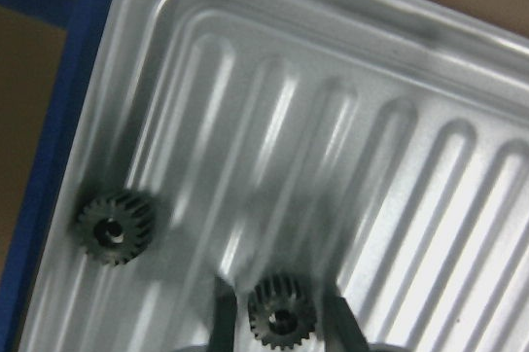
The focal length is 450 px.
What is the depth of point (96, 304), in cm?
15.4
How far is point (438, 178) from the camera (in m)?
0.14
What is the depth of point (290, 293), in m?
0.14
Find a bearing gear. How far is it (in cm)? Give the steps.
Pixel: (282, 313)
Endpoints: (263, 279), (295, 343)
Size in the image = sqrt((295 - 263)^2 + (343 - 279)^2) = 72 px
Actual size ≈ 2.2 cm
Depth = focal length * actual size / size in the image = 450 * 2.2 / 72 = 13.8 cm
